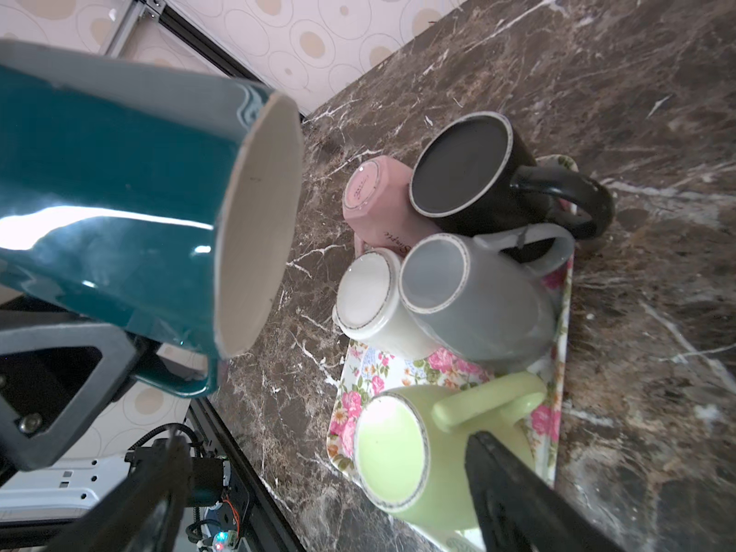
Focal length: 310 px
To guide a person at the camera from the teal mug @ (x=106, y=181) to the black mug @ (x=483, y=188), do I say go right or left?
right
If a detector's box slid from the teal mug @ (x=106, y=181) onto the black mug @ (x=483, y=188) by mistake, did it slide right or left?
right
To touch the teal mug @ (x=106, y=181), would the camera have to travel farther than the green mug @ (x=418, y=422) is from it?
no
